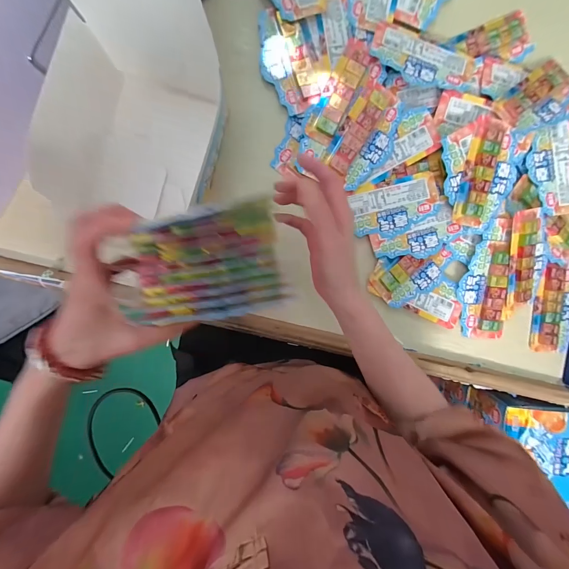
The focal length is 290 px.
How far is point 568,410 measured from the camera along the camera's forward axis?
0.483 m

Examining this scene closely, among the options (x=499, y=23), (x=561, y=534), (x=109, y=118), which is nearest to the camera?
(x=561, y=534)

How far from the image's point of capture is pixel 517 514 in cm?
20.4

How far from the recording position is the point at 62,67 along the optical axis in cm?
31.3

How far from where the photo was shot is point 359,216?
1.395ft

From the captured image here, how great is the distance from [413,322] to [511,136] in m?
0.292

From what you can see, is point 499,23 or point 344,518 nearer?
point 344,518

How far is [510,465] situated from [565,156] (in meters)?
0.434

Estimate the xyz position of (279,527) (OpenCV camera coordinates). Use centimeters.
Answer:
(-0.3, 13.3, 16.1)

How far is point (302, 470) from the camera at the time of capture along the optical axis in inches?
7.66

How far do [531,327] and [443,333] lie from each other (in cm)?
14.5

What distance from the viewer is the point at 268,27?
403 mm

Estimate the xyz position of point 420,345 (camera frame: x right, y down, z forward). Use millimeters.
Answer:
(209, 95, 454)

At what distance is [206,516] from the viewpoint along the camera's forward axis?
6.87 inches

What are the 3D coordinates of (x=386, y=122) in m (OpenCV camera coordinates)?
(0.143, -0.228, 0.413)

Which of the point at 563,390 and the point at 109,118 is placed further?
the point at 563,390

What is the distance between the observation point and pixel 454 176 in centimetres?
41.0

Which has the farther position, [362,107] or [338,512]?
[362,107]

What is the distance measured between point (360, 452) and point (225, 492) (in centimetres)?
9.8

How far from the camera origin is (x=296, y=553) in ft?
0.480

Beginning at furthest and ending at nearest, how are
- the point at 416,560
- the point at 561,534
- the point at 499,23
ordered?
the point at 499,23 > the point at 561,534 > the point at 416,560

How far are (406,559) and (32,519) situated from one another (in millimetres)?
266

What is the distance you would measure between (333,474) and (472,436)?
176 mm
